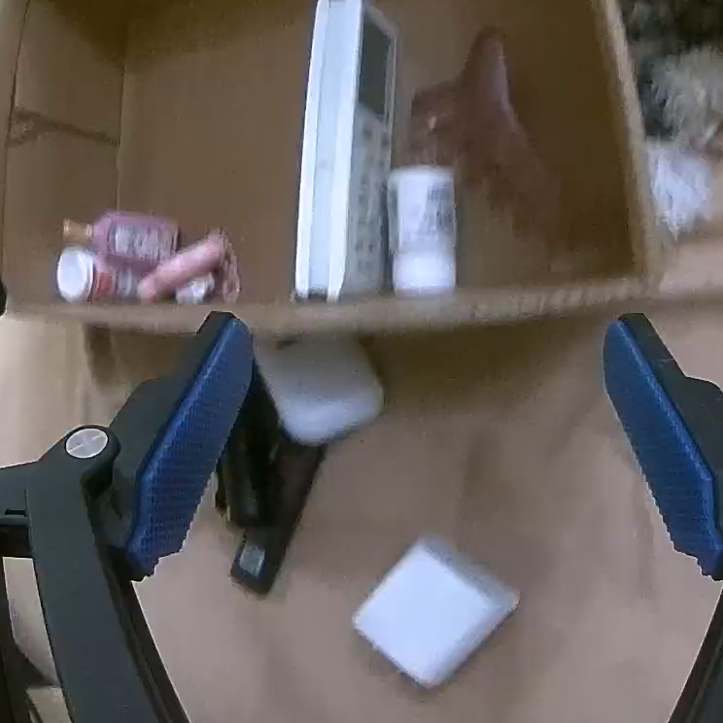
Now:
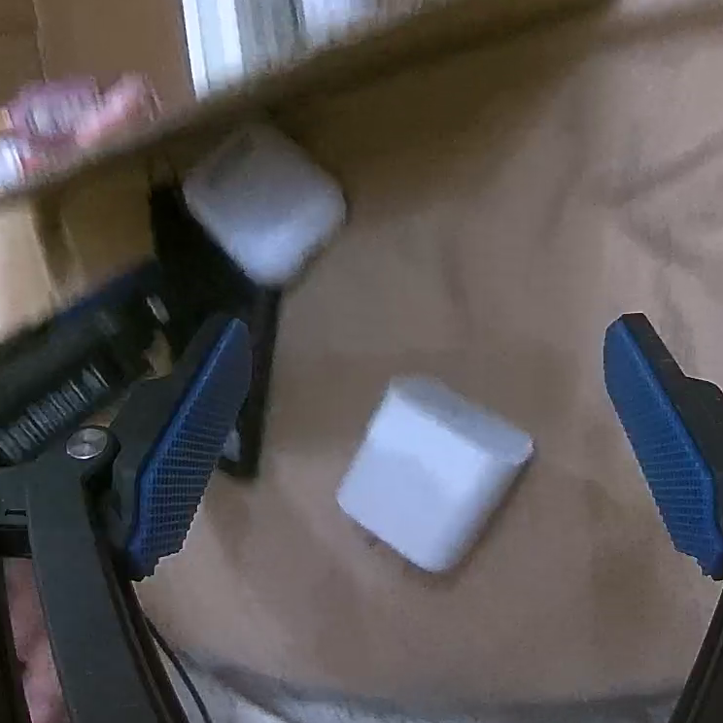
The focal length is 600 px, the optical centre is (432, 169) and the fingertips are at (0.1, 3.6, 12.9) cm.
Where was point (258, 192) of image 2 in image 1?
[314, 369]
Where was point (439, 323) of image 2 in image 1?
[456, 499]
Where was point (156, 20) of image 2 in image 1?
[246, 193]
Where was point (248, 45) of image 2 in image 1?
[350, 258]
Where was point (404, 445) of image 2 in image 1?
[417, 586]
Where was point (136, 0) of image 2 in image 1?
[228, 163]
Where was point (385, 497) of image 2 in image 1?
[393, 623]
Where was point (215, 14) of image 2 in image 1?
[327, 224]
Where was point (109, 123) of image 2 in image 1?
[187, 271]
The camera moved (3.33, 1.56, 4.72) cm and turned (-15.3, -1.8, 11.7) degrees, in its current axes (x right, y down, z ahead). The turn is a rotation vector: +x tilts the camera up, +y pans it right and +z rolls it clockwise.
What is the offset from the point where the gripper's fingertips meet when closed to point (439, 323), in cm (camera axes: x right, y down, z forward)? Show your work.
In image 1: (456, 499)
Lens distortion: too large to triangulate
Depth by eye: about 17.3 cm
Right of the camera = (x - centre x) * depth / focal length = (439 - 432) * 17.3 / 600 = 0.2 cm
Down from the camera = (y - centre y) * depth / focal length = (323 - 169) * 17.3 / 600 = 4.4 cm
Offset = (right, down, depth) - fingertips = (0.2, 4.4, 17.3) - (0.1, 3.6, 12.9) = (0.1, 0.8, 4.4) cm
Between the fingers? no
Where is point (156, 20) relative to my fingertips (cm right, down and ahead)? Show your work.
In image 1: (246, 193)
Lens distortion: too large to triangulate
Depth by eye: about 23.3 cm
Right of the camera: about -11.9 cm
Down from the camera: about -6.4 cm
Offset = (right, down, depth) - fingertips = (-11.9, -6.4, 23.3) - (0.1, 3.6, 12.9) = (-12.0, -10.0, 10.4) cm
Between the fingers? no
